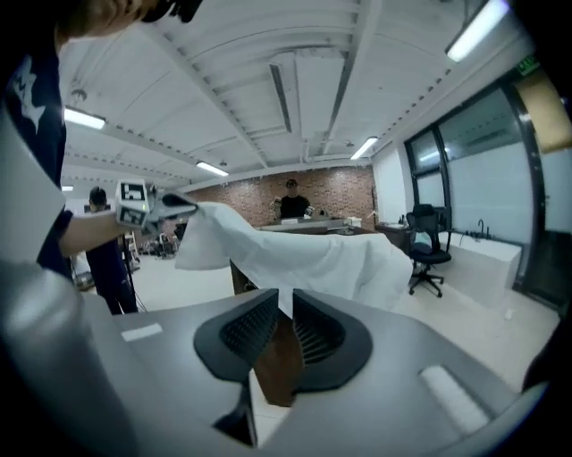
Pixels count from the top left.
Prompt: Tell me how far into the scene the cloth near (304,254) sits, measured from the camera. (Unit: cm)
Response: ~25.5 cm.

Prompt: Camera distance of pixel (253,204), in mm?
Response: ~4310 mm.

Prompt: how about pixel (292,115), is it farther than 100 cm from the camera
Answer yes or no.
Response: Yes.

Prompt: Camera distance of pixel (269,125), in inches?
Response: ~88.9 in.

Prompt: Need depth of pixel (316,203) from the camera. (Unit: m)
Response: ~4.106 m.

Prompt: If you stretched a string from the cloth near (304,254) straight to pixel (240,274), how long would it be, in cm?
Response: ~17.2 cm.

